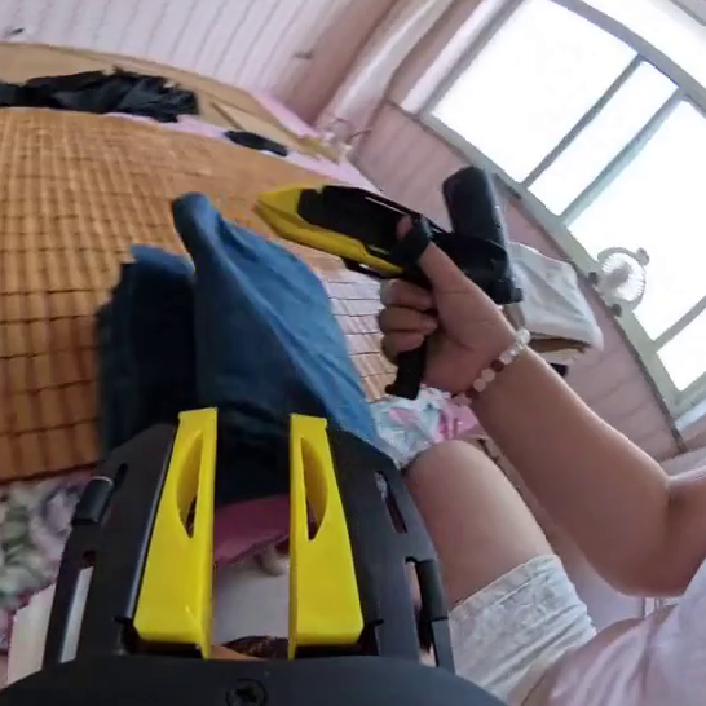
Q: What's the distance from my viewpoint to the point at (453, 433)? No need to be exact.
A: The point at (453, 433) sits about 62 centimetres away.
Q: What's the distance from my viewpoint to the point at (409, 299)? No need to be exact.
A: The point at (409, 299) sits about 26 centimetres away.
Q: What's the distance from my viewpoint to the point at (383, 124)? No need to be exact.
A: The point at (383, 124) sits about 205 centimetres away.
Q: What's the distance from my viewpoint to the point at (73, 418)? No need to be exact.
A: The point at (73, 418) sits about 24 centimetres away.
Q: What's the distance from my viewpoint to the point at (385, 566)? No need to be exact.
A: The point at (385, 566) sits about 7 centimetres away.
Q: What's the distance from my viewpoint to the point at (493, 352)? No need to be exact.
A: The point at (493, 352) sits about 26 centimetres away.
